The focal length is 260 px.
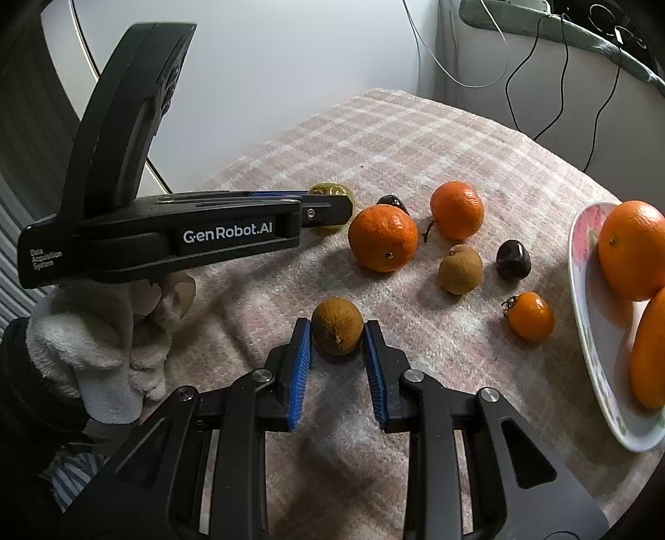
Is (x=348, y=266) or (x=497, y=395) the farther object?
(x=348, y=266)

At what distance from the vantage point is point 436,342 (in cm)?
11.9

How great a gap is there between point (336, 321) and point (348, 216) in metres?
0.070

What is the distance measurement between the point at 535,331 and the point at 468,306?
42 millimetres

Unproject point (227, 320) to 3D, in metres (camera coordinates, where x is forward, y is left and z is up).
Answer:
(0.148, 0.066, -0.036)

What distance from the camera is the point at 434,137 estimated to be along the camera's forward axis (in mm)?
229

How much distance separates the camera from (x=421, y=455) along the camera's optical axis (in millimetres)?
45

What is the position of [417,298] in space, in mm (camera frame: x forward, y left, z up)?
(137, -47, -20)

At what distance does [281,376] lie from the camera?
0.079 m

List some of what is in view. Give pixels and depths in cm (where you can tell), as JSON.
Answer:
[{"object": "green fruit", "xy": [330, 190]}, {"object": "white glove", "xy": [96, 344]}, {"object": "small brown fruit", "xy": [336, 322], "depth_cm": 11.4}, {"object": "white oval dish", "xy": [582, 290]}]

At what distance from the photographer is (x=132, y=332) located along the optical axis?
94 millimetres

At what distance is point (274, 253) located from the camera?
0.174m

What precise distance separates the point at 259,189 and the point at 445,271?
176mm

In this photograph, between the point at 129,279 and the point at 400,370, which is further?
the point at 400,370

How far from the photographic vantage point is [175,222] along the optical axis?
0.215ft

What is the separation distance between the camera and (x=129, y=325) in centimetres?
9.0

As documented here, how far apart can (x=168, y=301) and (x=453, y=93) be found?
671mm

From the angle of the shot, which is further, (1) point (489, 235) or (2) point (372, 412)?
(1) point (489, 235)
